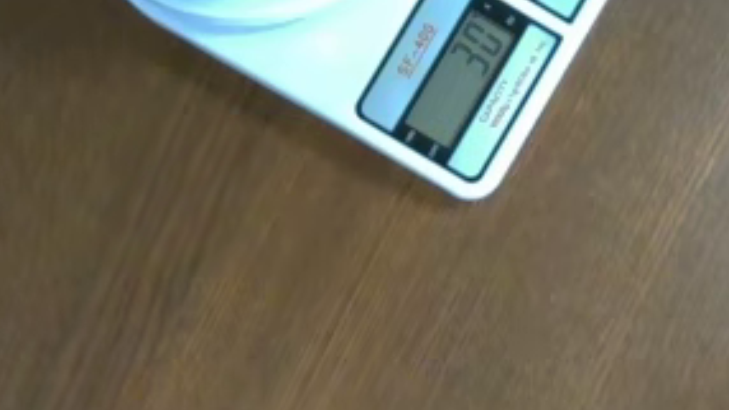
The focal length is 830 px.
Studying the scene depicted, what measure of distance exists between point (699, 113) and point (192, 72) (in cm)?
21.0

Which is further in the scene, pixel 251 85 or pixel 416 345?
pixel 251 85

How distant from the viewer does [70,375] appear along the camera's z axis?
0.35 metres

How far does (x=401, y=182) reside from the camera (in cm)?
33.9

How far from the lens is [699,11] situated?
33.1cm

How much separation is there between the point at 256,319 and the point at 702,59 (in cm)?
21.0

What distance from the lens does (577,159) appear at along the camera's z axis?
1.084 feet

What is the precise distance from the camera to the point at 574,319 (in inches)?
12.69

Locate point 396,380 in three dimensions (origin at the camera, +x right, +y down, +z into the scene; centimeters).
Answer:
(1.3, 7.1, 32.9)

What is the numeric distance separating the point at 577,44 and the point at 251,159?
0.14 metres

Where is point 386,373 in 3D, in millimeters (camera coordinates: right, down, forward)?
(9, 68, 330)

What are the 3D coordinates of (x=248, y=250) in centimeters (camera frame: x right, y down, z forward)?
(-4.7, 1.9, 34.4)

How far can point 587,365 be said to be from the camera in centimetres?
31.9

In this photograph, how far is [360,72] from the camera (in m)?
0.32

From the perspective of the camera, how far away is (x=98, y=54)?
1.197 ft

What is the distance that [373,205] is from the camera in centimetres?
33.9

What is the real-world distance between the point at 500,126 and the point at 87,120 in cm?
17.4

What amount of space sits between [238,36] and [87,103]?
0.08 metres

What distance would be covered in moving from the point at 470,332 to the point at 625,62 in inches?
4.98

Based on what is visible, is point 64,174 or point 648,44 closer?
point 648,44
